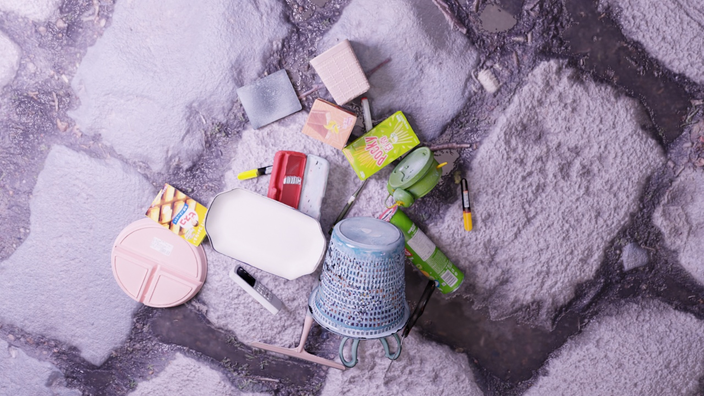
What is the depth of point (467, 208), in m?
1.157
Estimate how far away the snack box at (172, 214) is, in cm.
115.7
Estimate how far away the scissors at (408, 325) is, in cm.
113.3
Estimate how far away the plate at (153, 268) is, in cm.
120.1
